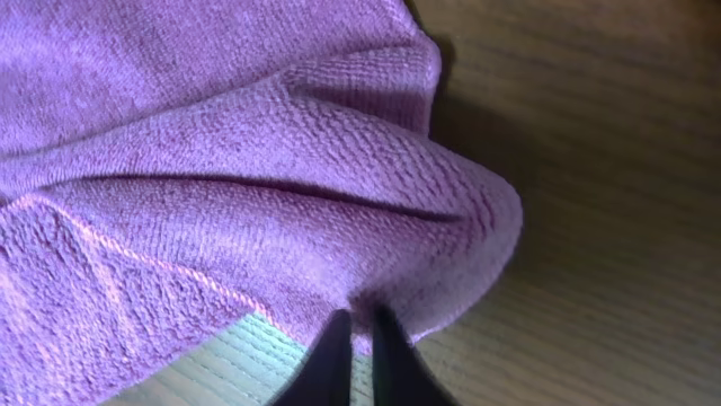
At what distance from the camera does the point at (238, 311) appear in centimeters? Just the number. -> 12.8
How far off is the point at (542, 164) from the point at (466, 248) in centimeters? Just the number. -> 3.3
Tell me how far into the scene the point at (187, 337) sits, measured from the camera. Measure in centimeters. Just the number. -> 13.4
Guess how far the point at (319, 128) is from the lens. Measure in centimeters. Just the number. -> 9.5
